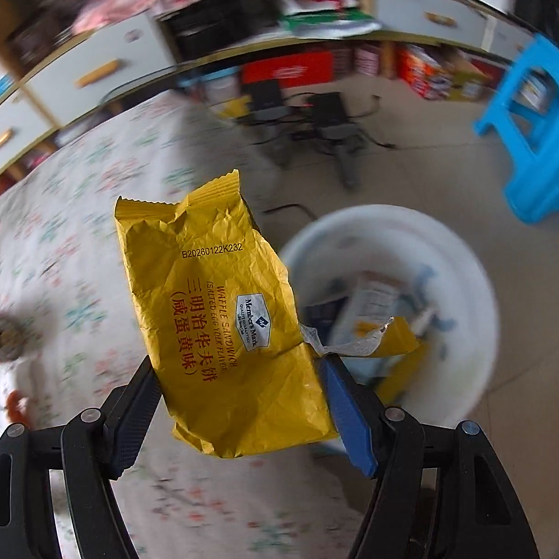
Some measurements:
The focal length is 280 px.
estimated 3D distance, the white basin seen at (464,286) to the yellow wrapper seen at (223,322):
20.7 centimetres
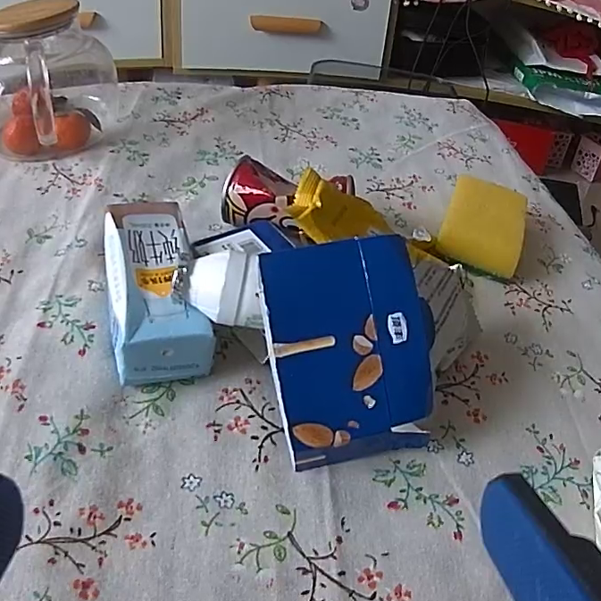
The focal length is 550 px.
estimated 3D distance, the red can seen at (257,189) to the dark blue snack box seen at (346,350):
15.1 centimetres
